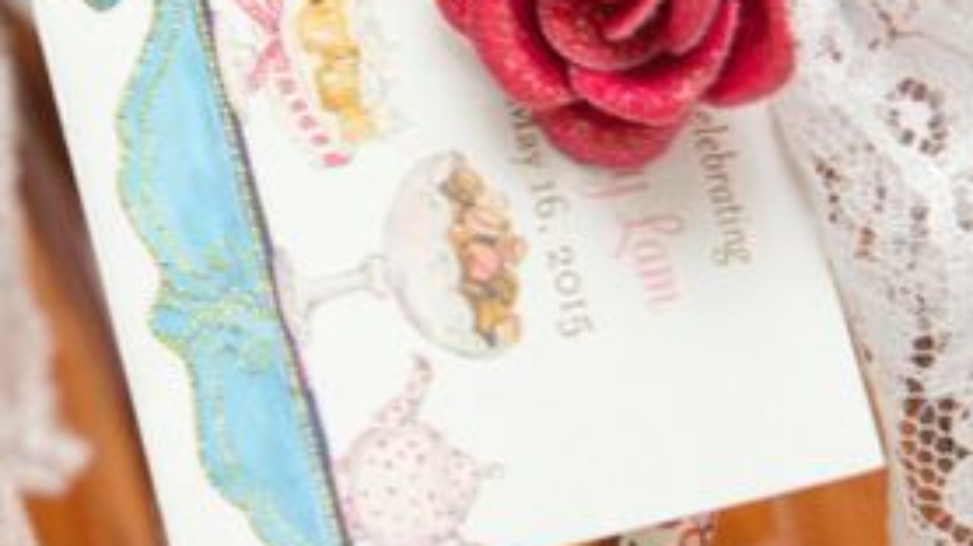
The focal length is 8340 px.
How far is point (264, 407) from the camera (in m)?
0.58
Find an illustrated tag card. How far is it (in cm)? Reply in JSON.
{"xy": [425, 281], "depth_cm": 58.2}
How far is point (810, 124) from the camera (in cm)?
58.7
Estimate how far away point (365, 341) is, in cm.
58.0
